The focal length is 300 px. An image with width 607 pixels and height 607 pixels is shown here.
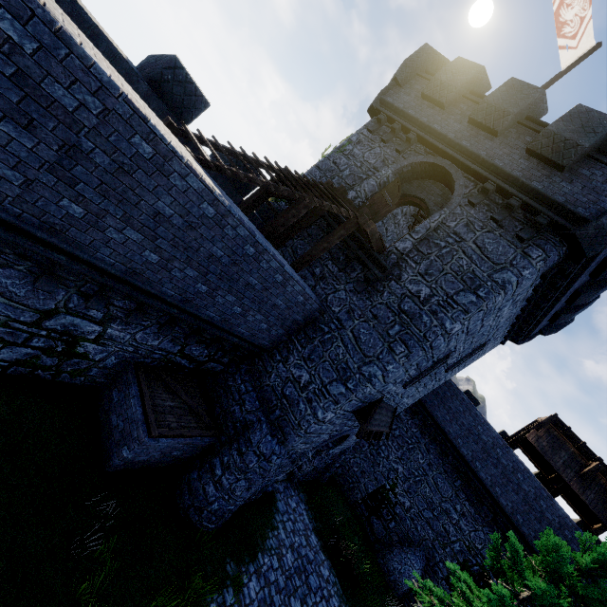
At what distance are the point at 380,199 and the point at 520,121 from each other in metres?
5.12

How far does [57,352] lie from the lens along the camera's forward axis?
735 centimetres

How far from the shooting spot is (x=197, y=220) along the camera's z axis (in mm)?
6004

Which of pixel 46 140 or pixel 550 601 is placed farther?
pixel 550 601

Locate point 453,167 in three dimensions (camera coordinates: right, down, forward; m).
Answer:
(5.57, -5.04, 11.25)

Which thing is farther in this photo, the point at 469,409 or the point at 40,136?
the point at 469,409

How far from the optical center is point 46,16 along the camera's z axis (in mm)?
3322

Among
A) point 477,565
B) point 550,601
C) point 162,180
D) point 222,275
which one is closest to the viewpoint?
point 162,180

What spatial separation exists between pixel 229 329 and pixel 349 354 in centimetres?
405

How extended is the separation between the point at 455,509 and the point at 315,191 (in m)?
20.7

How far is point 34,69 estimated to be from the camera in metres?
3.56

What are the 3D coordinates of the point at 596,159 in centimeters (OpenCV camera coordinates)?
(865, -425, 897)

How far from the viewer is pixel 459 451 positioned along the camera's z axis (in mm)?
19141

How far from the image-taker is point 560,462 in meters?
17.6

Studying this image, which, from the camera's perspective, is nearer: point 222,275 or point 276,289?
point 222,275

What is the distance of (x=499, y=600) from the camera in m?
10.7

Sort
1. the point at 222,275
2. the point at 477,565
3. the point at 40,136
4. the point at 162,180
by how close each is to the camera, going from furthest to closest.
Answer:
1. the point at 477,565
2. the point at 222,275
3. the point at 162,180
4. the point at 40,136

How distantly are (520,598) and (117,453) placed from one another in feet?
49.1

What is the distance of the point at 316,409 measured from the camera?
9.96 m

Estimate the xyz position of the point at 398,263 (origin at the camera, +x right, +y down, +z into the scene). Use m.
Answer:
(3.38, -1.43, 10.75)

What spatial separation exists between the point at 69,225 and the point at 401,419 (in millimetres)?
21994

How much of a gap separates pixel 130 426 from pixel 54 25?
803 cm

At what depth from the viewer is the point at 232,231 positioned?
6.61 metres
